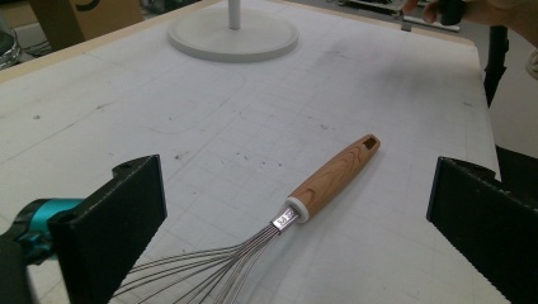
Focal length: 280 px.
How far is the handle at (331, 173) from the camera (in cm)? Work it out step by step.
Actual size ≈ 2.3 cm
Opposite edges: (324, 165), (344, 187)
Size in pixels = √((344 - 324)² + (187 - 165)²) = 30 px
Depth = focal length × actual size / size in pixels = 280 × 2.3 / 30 = 21.5 cm
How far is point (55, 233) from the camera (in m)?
0.055
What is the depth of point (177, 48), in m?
0.401
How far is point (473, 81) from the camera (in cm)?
39.7
